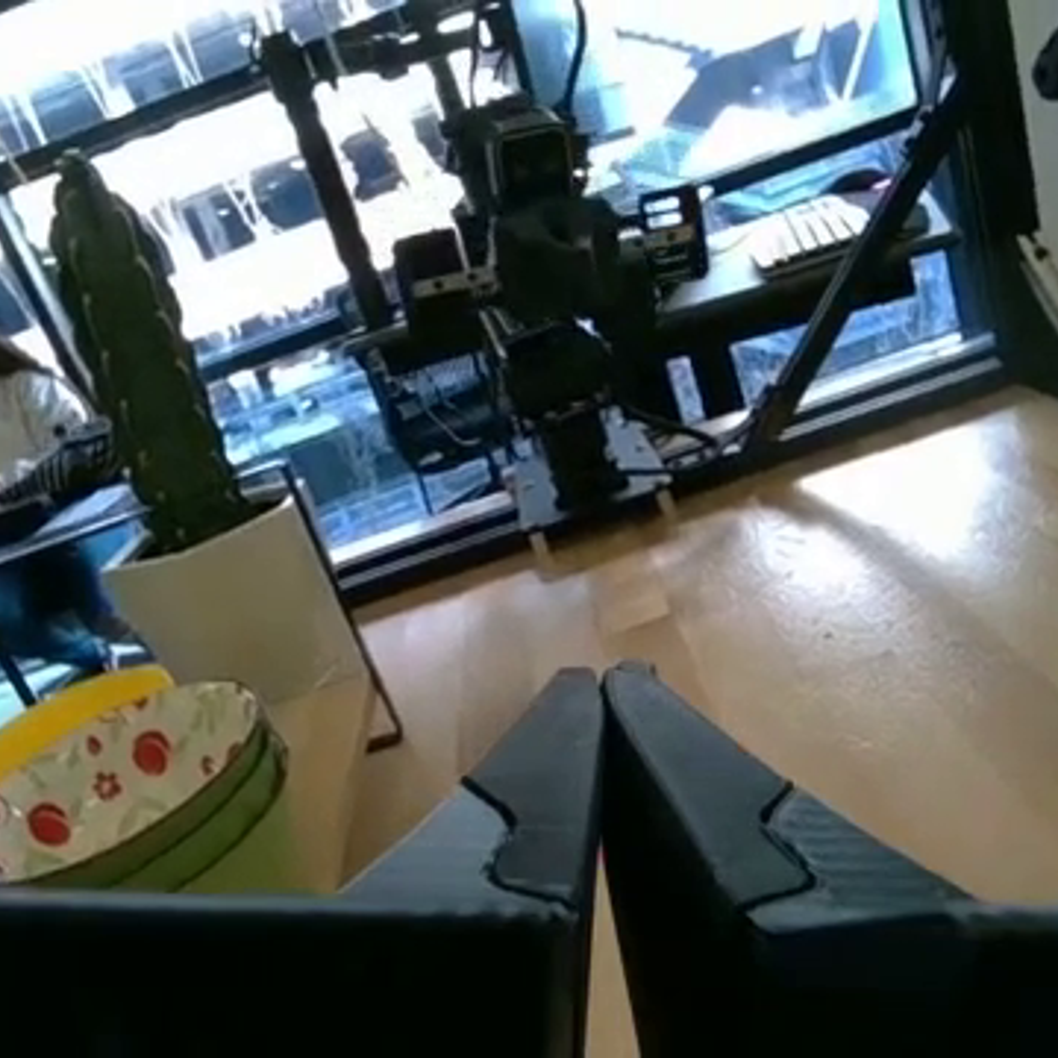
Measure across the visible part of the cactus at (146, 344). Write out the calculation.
Real size: about 5.9 cm
Opposite edges: (88, 366), (179, 333)
Size in the image = sqrt((179 - 88)^2 + (366 - 333)^2) = 97 px
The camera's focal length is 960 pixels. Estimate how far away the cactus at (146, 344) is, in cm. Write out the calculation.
Depth = focal length * real size / size in the image = 960 * 5.9 / 97 = 58.4 cm
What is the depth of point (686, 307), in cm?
116.2
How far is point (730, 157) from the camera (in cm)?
319.0
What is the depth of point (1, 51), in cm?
299.8
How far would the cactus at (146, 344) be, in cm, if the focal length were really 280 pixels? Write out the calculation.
Depth = focal length * real size / size in the image = 280 * 5.9 / 97 = 17.0 cm
